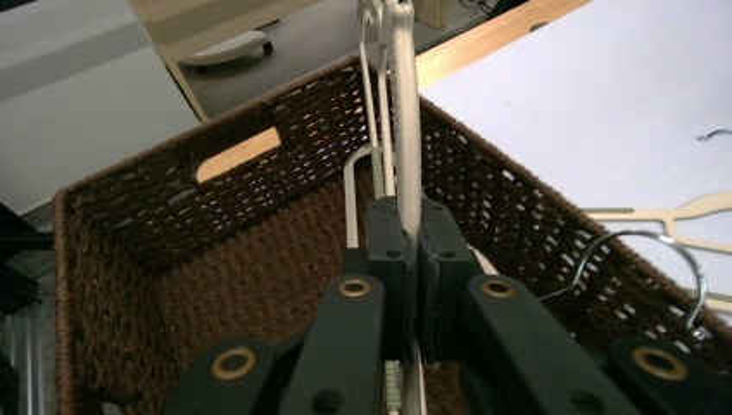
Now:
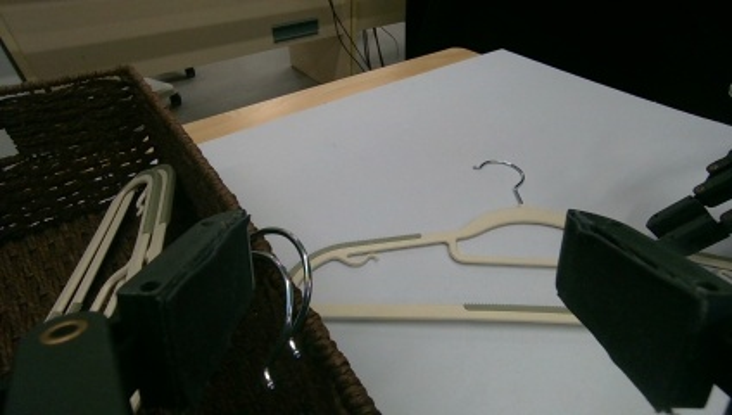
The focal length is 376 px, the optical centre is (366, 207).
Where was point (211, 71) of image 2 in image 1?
[294, 15]
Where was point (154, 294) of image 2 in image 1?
on the gripper
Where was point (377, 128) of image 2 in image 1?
[548, 82]
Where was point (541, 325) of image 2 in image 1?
out of view
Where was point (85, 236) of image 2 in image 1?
[325, 207]
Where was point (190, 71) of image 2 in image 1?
[275, 15]
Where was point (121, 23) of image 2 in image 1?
out of view
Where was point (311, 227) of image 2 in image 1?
hidden
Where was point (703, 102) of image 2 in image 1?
out of view
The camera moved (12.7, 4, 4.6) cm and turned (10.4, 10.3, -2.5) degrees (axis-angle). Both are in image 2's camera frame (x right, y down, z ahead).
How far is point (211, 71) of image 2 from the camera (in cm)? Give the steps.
Match in image 1: (294, 15)
Lens distortion: small
With the camera's turn undone = (294, 15) rotated by (-10.4, -10.3, 2.5) degrees = (236, 84)
Shift in x = 236 − 211 = 25 px
Pixels from centre = 236 − 366 = -130 px
Depth = (focal length × move right − pixels from centre × move ahead) / shift = (376 × 12.7 − (-130) × 4.6) / 25 = (4775.2 − (-598)) / 25 = 5373.2 / 25 = 214.9 cm
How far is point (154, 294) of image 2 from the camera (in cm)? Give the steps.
Match in image 1: it moves with the camera, so can't triangulate
Depth by eye ≈ 6.0 cm
